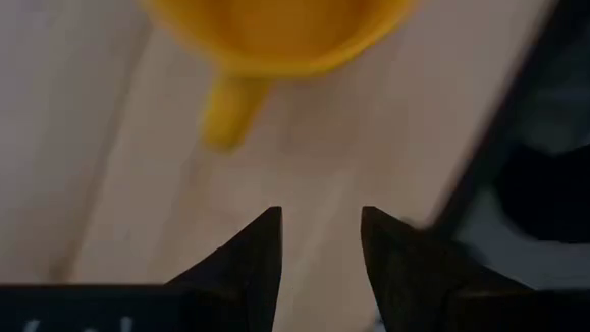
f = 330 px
> What is the distance between the point at [325, 111] and the point at [158, 55], measured point to point, in centimetres? No need to be exact.
10 centimetres
> What depth does the camera see the point at [495, 0] at, in centimetres? No need to be exact.
19 centimetres
> Give me the range from the camera to the point at [326, 127]. (in centimetres) No need to be exact.
20 centimetres
> the camera and the point at [100, 55] less than 40 centimetres apart?
yep
> is the point at [7, 247] further away than 9 centimetres from cam
yep
